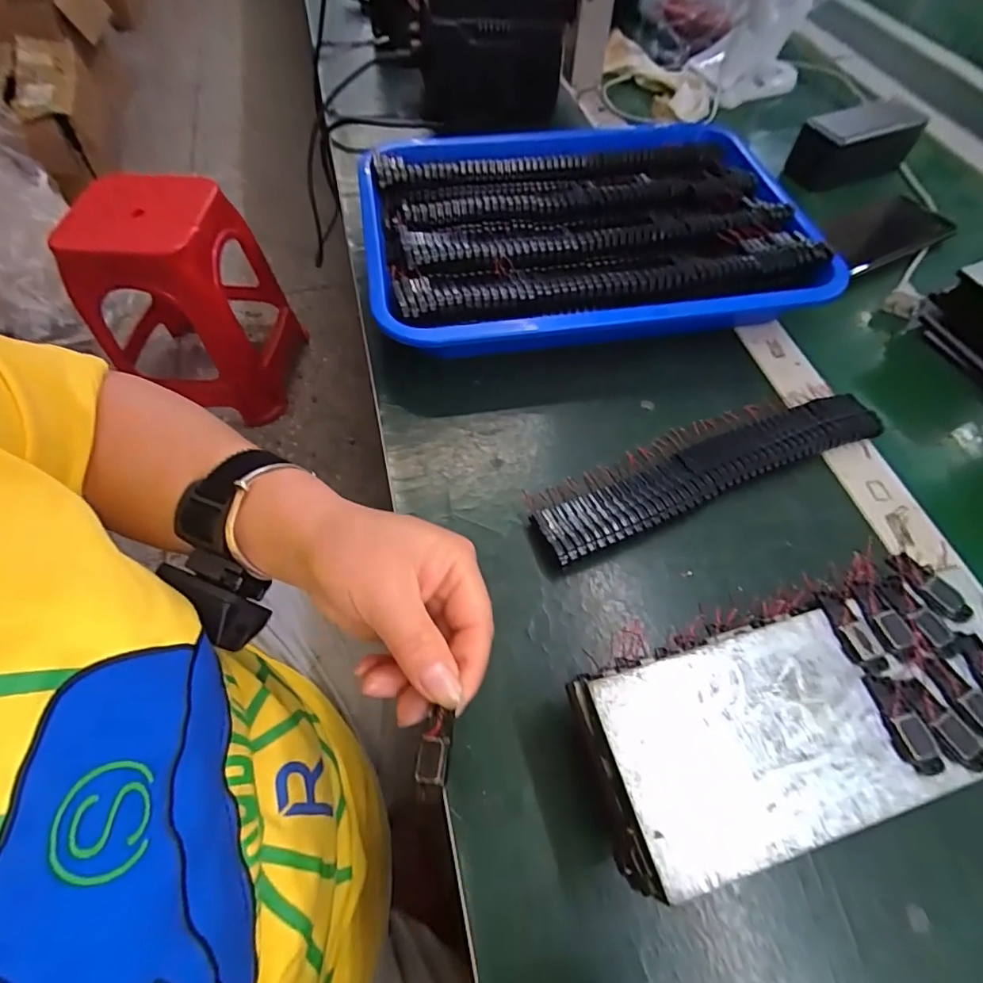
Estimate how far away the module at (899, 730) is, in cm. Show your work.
Endpoints: (880, 677), (930, 775)
Actual size: about 4.6 cm
Size in pixels = sqrt((930 - 880)^2 + (775 - 677)^2) = 110 px
Focal length: about 520 px
Depth = focal length * actual size / size in pixels = 520 * 4.6 / 110 = 21.7 cm
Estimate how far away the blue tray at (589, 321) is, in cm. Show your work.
Endpoints: (366, 296), (837, 255)
Actual size: about 40.0 cm
Size in pixels = sqrt((837 - 366)^2 + (296 - 255)^2) = 473 px
Depth = focal length * actual size / size in pixels = 520 * 40.0 / 473 = 44.0 cm
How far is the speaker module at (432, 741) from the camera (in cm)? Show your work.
Endpoints: (440, 706), (428, 787)
Actual size: about 3.3 cm
Size in pixels = sqrt((440 - 428)^2 + (787 - 706)^2) = 82 px
Depth = focal length * actual size / size in pixels = 520 * 3.3 / 82 = 20.9 cm
